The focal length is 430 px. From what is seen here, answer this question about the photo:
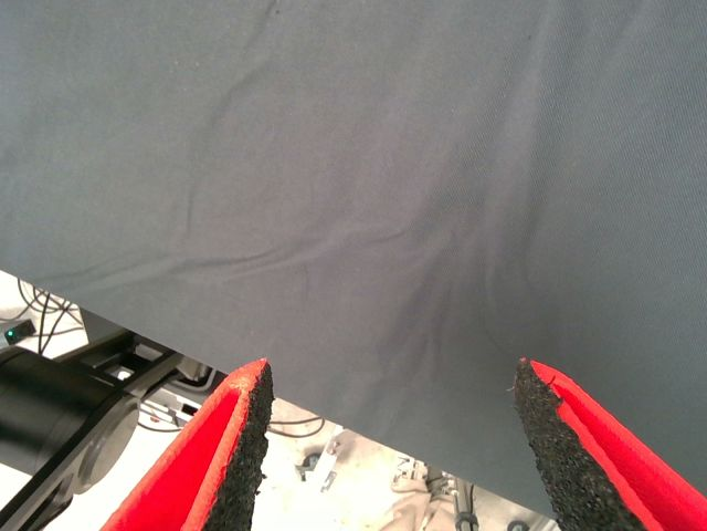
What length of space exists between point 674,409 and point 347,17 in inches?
11.95

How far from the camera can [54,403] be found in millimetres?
497

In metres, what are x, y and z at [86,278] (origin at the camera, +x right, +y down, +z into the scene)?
(-0.174, 0.003, 0.272)

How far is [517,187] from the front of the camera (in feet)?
0.76

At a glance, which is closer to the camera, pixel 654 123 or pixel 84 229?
pixel 654 123

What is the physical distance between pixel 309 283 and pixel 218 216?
6.7 cm

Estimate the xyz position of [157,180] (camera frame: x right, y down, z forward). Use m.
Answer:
(-0.116, -0.054, 0.247)

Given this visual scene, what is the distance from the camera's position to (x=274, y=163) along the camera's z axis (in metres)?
0.24

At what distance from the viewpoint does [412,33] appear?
8.31 inches

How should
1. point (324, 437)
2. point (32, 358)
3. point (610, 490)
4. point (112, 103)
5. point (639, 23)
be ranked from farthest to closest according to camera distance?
point (324, 437)
point (32, 358)
point (112, 103)
point (639, 23)
point (610, 490)

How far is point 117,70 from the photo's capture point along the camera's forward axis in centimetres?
22.8

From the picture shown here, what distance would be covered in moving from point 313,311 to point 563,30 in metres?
0.20

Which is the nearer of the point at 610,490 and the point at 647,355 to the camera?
the point at 610,490

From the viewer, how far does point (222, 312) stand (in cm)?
27.3

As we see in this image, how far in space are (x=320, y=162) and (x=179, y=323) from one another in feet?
0.46

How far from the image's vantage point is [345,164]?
23.5 centimetres

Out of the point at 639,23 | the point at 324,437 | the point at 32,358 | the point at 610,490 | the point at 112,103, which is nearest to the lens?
the point at 610,490

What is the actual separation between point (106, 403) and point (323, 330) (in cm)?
39.6

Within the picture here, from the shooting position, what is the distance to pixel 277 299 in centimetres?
26.7

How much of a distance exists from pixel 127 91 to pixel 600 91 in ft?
0.82

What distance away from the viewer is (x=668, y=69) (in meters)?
0.21

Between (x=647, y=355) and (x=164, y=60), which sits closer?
(x=164, y=60)

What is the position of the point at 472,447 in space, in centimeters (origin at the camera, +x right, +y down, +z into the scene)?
(7.9, 11.9, 29.0)
